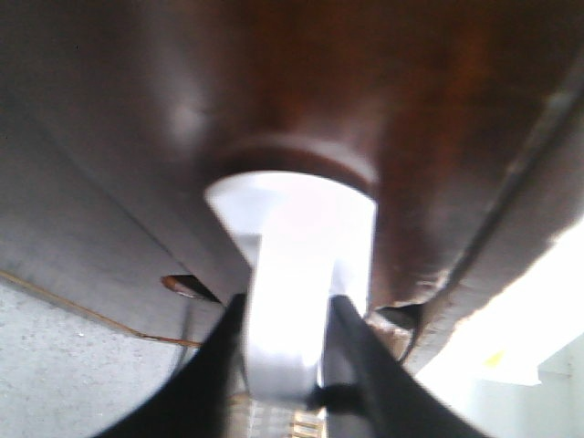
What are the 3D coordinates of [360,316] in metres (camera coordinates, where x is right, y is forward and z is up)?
(0.015, 0.095, -0.025)

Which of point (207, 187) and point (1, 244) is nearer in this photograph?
point (207, 187)

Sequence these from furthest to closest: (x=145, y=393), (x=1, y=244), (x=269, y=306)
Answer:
(x=145, y=393)
(x=1, y=244)
(x=269, y=306)

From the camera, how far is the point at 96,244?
0.439 ft

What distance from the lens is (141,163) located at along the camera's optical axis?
0.084 metres

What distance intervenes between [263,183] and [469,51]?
4.0cm

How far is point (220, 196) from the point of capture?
3.33 inches

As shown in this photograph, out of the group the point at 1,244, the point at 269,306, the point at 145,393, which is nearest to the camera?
the point at 269,306

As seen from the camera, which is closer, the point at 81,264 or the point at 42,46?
the point at 42,46

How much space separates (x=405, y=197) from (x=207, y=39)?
4.5cm

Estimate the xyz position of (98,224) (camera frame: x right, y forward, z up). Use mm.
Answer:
(-51, 117, -7)

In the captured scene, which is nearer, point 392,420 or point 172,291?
point 392,420

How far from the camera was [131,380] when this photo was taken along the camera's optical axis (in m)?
0.322

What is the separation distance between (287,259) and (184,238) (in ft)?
0.138

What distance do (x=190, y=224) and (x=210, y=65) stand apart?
57 millimetres

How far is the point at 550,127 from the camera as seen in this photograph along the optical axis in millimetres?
59

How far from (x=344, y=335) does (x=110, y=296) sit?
143 millimetres

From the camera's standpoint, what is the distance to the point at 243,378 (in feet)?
0.277

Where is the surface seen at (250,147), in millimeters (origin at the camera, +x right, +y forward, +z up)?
(-7, 73, 8)

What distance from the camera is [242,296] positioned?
0.105 metres

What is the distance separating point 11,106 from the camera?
0.074m

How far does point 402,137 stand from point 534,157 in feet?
0.063

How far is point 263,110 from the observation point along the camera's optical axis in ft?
0.212
